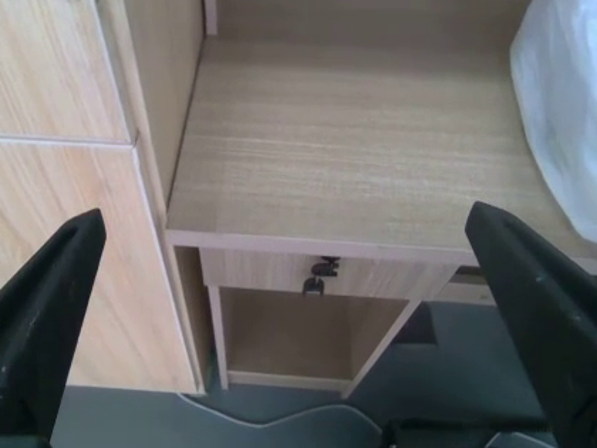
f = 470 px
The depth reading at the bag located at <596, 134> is 17.5 inches.
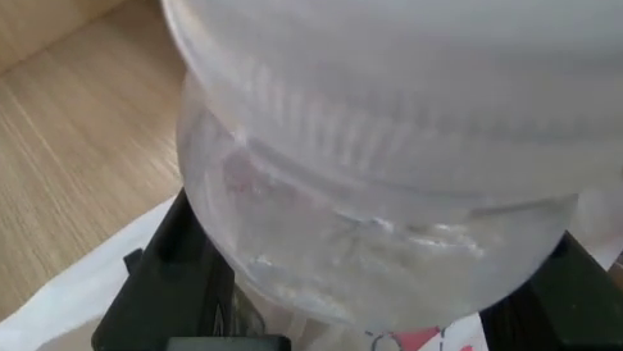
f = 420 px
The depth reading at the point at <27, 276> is 11.9 inches.
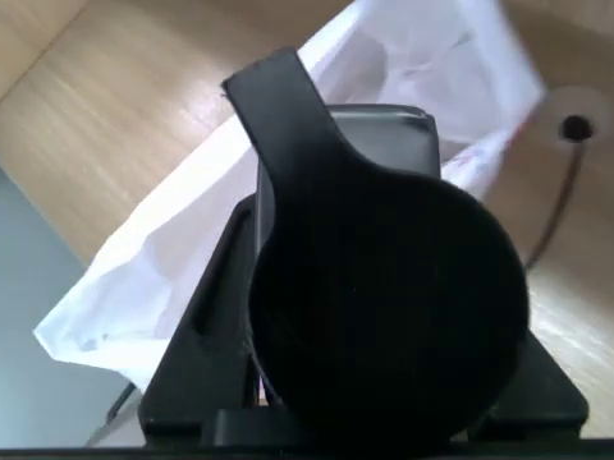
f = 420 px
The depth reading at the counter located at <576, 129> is 13.8 inches.
